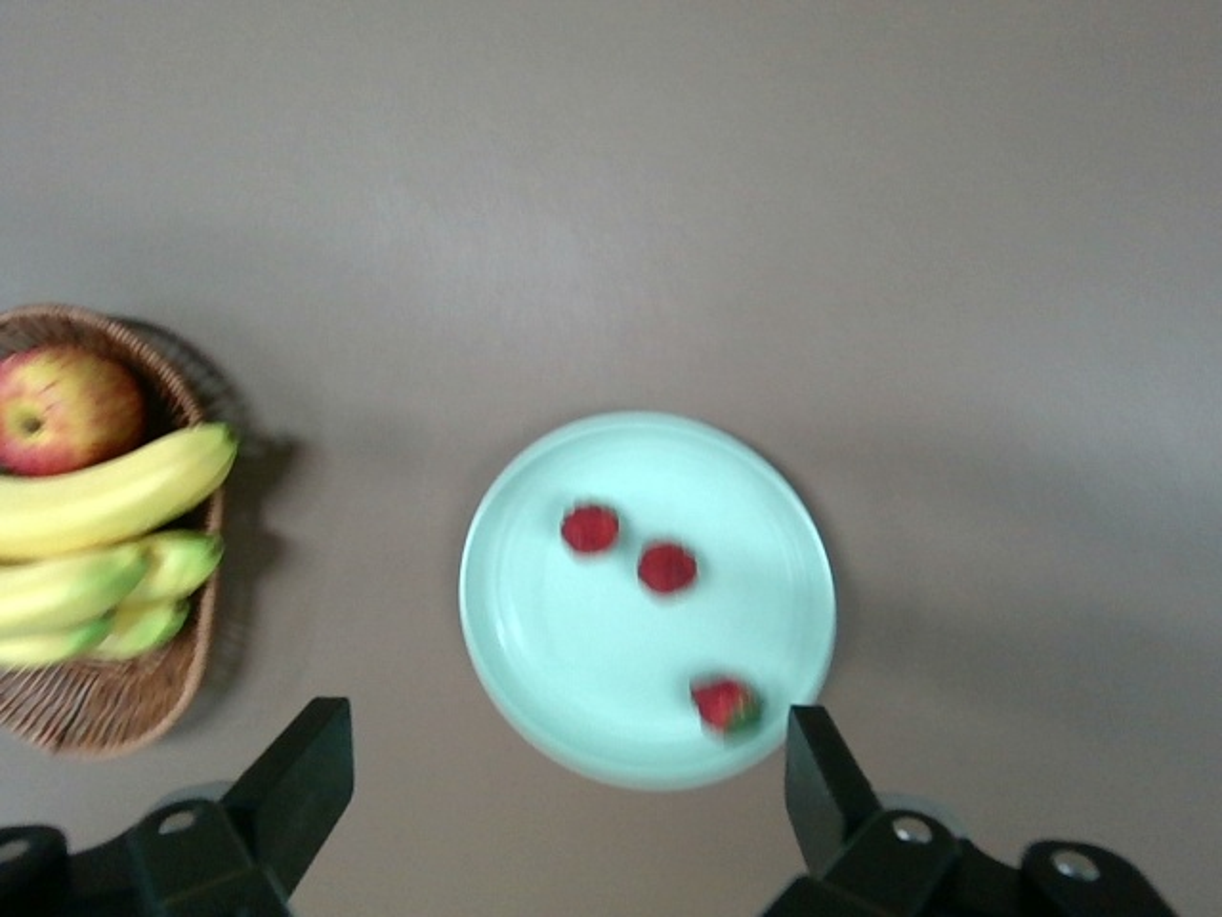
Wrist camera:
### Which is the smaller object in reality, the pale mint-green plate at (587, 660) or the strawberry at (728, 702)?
The strawberry

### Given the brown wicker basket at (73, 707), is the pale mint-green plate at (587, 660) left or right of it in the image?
Right

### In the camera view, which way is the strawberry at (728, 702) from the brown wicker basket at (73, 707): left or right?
Right

